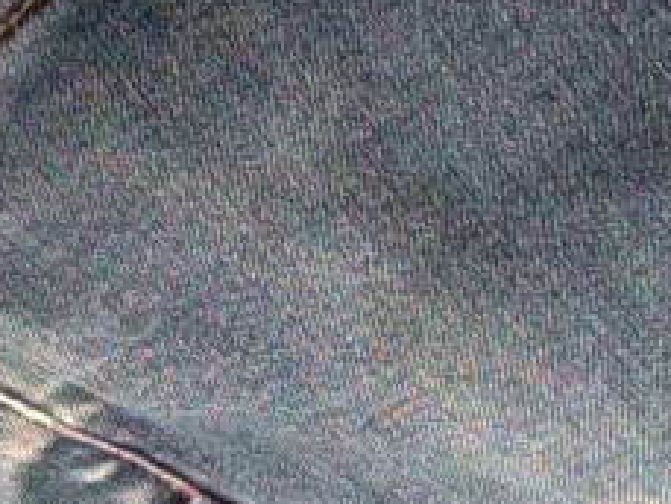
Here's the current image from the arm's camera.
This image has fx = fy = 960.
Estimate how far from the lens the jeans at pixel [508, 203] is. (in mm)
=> Around 120 mm.
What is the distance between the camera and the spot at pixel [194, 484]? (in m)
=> Around 0.161 m.
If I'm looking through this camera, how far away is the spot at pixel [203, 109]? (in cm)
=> Around 12.3 cm.
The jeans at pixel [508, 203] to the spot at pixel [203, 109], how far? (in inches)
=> Around 1.6 in.
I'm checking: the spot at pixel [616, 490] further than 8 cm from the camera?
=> Yep.
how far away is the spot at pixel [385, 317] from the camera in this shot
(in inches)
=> Around 5.1 in.
